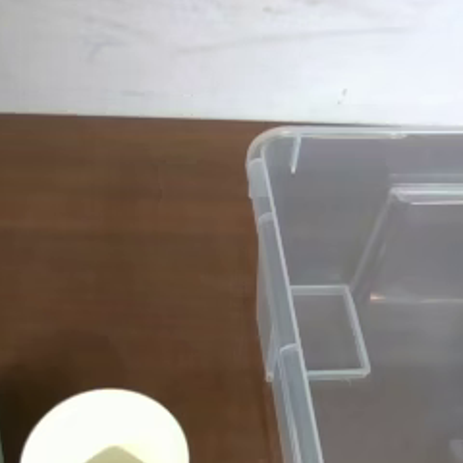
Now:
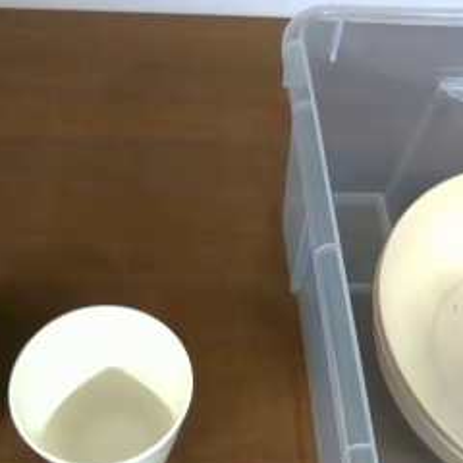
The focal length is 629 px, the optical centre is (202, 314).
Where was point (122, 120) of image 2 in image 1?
[123, 215]
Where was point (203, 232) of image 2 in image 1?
[198, 318]
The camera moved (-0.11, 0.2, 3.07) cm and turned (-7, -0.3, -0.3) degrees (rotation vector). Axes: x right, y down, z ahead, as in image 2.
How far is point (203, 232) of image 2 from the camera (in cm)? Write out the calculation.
Match in image 1: (198, 318)
Lens distortion: small
Corrected for the turn = (198, 318) rotated by (7, 0.3, 0.3) degrees = (201, 241)
Parallax in y = 241 - 232 = 9 px, too small to triangulate
Estimated depth ≈ 41.9 cm
